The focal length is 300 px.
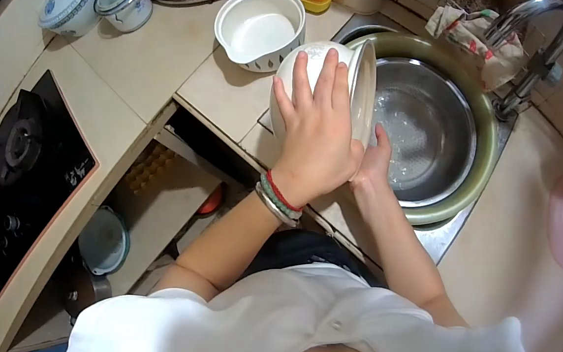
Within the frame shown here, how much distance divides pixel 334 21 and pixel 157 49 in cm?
41.6

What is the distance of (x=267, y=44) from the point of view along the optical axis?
23.22 inches

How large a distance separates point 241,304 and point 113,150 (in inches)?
20.04

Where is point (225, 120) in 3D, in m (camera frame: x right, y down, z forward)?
(-0.109, -0.107, 0.571)

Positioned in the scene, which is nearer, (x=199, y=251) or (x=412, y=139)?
(x=199, y=251)

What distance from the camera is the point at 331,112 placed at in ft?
0.963

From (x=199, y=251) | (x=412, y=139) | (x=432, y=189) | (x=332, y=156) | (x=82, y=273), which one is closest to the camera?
(x=332, y=156)

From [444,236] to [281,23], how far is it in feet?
1.708

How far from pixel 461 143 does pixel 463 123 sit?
0.143 feet

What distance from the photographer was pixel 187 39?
62.9 centimetres

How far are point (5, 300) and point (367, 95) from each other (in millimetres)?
1023

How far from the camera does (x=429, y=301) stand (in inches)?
13.82

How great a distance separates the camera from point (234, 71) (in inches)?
23.24

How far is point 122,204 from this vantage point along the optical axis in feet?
3.879

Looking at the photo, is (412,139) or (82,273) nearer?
(412,139)

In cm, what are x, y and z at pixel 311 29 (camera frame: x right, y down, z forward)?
(7.1, -30.4, 58.0)

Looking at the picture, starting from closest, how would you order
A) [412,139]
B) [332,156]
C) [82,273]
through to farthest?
[332,156] < [412,139] < [82,273]

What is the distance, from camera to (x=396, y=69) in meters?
0.625

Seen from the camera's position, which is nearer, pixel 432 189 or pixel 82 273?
pixel 432 189

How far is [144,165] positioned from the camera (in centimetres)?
123.7

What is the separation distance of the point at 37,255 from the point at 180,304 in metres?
0.609

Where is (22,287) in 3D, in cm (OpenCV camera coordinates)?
(-66.6, 31.6, 53.5)

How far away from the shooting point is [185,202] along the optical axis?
3.836 feet
